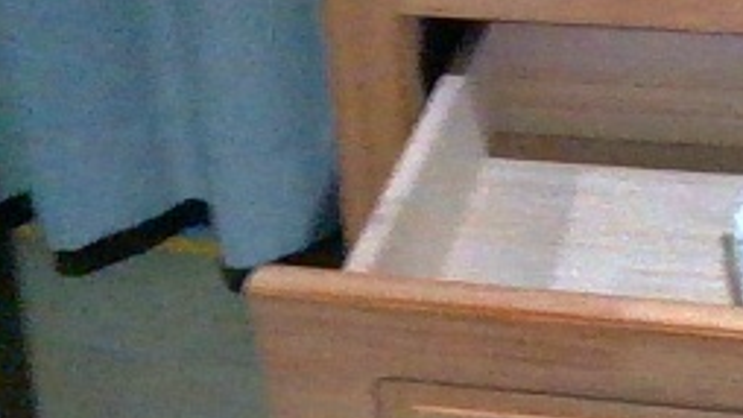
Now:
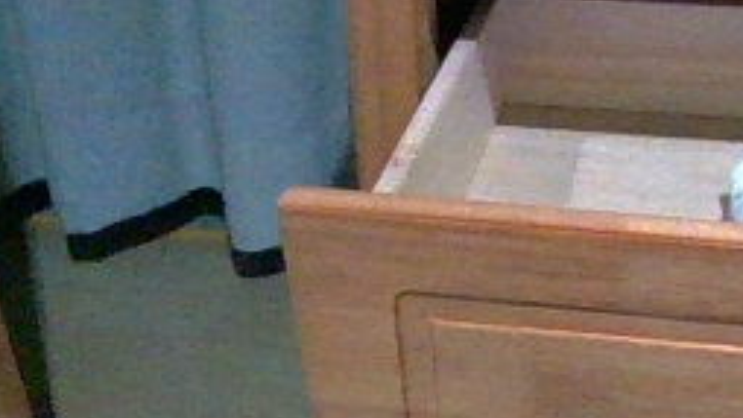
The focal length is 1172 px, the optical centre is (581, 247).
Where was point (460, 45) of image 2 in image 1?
[446, 82]
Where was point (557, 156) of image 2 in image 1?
[552, 191]
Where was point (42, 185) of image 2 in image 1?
[24, 199]
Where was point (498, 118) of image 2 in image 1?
[491, 150]
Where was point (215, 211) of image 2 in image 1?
[204, 222]
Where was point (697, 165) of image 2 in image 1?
[699, 202]
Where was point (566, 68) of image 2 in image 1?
[560, 98]
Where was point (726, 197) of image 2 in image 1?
[729, 240]
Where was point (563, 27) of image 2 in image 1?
[556, 56]
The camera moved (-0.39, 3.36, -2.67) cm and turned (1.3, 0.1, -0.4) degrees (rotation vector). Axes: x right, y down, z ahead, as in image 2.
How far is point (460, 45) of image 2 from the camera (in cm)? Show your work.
Same point in image 1: (446, 82)
Lens distortion: small
Corrected for the turn = (446, 82) rotated by (-1.3, -0.1, 0.4) degrees = (445, 108)
Shift in y = 108 - 45 = 63 px
Pixels from centre = 108 - 247 = -139 px
Depth = (focal length × move down - pixels from centre × move ahead) / shift = (1172 × 3.36 - (-139) × (-2.67)) / 63 = (3937.92 - 371.13) / 63 = 3566.79 / 63 = 56.6 cm
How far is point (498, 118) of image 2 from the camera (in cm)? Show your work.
Same point in image 1: (491, 150)
Lens distortion: small
Corrected for the turn = (491, 150) rotated by (-1.3, -0.1, 0.4) degrees = (490, 176)
Shift in y = 176 - 118 = 58 px
Pixels from centre = 176 - 247 = -71 px
Depth = (focal length × move down - pixels from centre × move ahead) / shift = (1172 × 3.36 - (-71) × (-2.67)) / 58 = (3937.92 - 189.57) / 58 = 3748.35 / 58 = 64.6 cm
